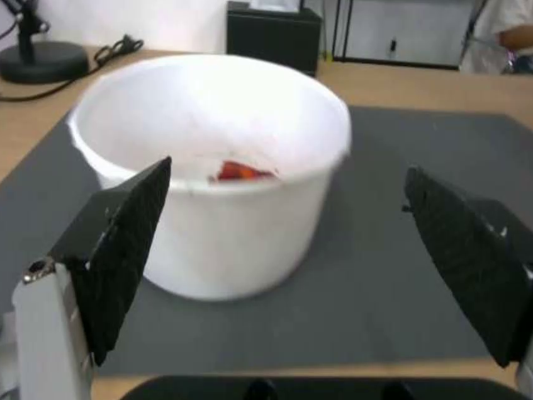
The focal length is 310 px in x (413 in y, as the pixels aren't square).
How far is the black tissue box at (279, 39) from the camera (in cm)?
65.0
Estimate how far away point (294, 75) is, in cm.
32.9
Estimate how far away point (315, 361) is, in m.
0.208
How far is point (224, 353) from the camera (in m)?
0.208
